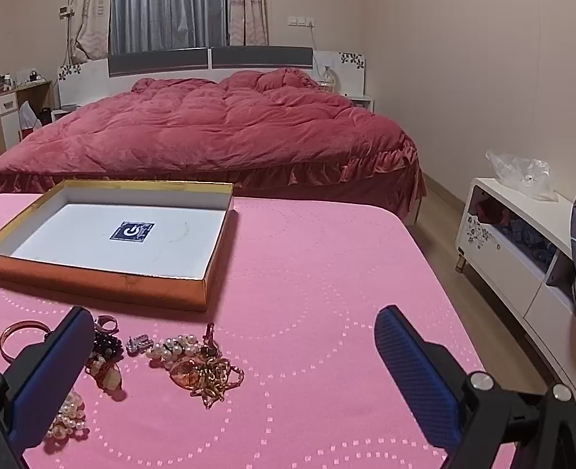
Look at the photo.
does the red quilt @ [211, 128] sit further than 0.81 m away from the lens yep
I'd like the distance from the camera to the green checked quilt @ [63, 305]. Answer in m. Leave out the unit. no green checked quilt in this image
Where along the depth axis is the spot at pixel [415, 225], counting from the camera? Answer in m. Leave out the unit. 1.89
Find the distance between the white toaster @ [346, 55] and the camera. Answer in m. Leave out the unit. not in the image
I'm wondering how far the spot at pixel [317, 194] is from the spot at pixel [202, 116]. Answer in m. Leave out the unit. 0.66
